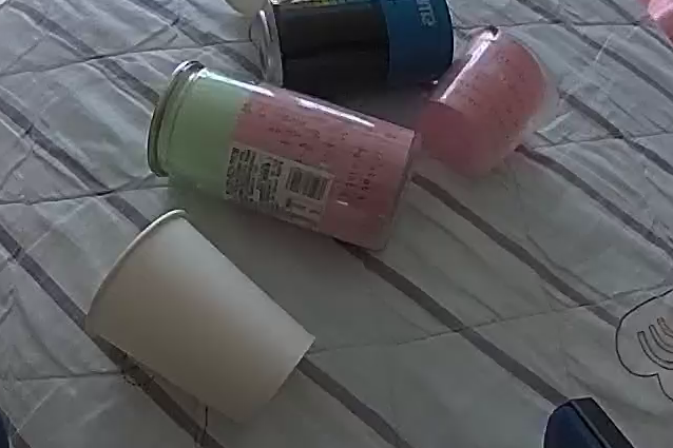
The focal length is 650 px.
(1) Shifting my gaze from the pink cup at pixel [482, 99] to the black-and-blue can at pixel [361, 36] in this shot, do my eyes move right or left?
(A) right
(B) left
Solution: (B)
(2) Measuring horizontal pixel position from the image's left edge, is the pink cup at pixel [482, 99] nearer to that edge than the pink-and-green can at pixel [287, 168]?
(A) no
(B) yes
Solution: (A)
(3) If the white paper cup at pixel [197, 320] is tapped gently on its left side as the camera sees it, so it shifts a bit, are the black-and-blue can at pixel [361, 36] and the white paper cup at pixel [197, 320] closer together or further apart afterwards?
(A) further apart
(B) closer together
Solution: (B)
